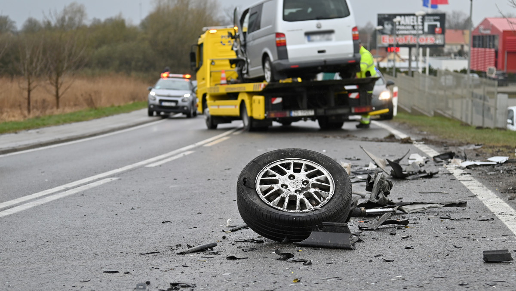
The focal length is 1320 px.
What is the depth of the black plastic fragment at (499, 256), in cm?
807.8
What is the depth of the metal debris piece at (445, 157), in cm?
1989.8
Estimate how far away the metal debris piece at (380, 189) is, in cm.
1181.2
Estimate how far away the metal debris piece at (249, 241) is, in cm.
966.4
